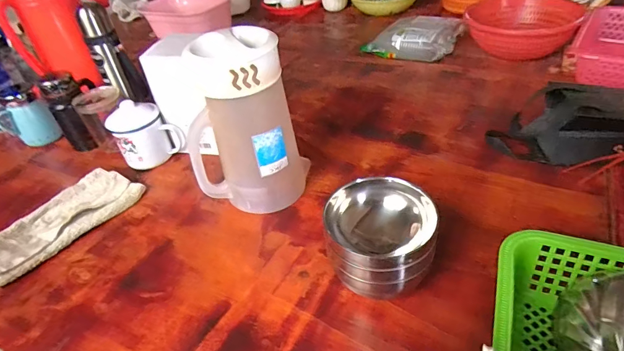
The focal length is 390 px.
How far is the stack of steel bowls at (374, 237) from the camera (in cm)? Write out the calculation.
Endpoints: (381, 177), (381, 298)
Physical size ≈ 14.4 cm
Size in the image = 298 - 177 = 121 px
Depth = focal length × physical size / size in the image = 390 × 14.4 / 121 = 46.4 cm
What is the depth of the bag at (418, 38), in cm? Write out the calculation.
Endpoints: (362, 45), (452, 52)
Physical size ≈ 24.1 cm
Size in the image = √((452 - 362)² + (52 - 45)²) = 90 px
Depth = focal length × physical size / size in the image = 390 × 24.1 / 90 = 104.4 cm
